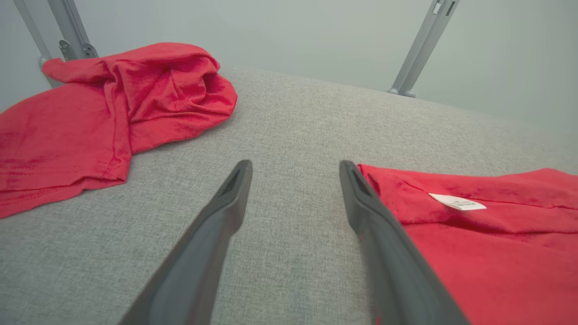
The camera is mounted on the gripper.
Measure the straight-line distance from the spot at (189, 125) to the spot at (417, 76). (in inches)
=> 28.3 inches
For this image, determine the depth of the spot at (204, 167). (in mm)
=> 190 millimeters
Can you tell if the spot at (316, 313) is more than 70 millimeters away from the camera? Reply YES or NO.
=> YES
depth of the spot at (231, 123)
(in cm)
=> 23.7 centimeters
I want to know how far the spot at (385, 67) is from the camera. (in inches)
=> 26.1 inches
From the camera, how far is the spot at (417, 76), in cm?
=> 68.0 centimeters
